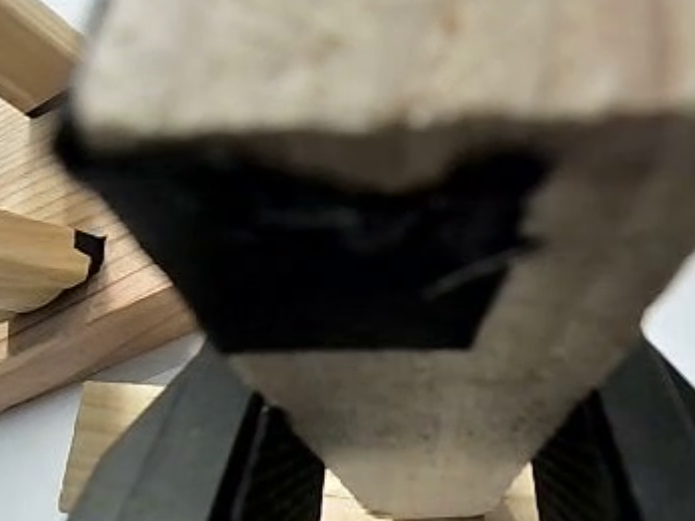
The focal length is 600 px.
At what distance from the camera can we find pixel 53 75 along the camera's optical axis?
0.251 metres

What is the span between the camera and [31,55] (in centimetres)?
24.3

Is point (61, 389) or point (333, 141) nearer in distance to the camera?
point (333, 141)

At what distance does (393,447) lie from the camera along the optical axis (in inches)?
2.93

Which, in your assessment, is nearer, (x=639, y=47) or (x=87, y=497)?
(x=639, y=47)

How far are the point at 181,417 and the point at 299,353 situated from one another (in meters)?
0.023

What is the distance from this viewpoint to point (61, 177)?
23.9cm

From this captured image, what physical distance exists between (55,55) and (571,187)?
0.847 ft

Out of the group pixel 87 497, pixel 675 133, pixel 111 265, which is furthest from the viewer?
pixel 111 265

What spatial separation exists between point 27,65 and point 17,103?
0.062 ft

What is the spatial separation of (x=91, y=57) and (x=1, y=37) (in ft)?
0.793

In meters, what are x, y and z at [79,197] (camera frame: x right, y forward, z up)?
(-0.097, 0.231, 0.023)

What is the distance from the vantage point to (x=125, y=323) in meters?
0.207

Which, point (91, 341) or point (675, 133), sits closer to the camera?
point (675, 133)

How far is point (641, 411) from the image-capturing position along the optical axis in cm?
6.2

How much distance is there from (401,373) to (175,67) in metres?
0.033

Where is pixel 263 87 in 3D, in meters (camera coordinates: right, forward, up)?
(-0.004, 0.032, 0.009)

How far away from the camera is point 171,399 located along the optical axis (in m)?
0.071

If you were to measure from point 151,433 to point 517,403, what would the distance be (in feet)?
0.126

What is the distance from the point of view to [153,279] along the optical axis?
0.200 meters

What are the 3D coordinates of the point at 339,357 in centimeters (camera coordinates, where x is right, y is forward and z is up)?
(-0.1, 5.3, -0.8)

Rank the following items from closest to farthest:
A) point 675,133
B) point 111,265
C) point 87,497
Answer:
1. point 675,133
2. point 87,497
3. point 111,265

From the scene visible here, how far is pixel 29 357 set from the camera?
0.211 m
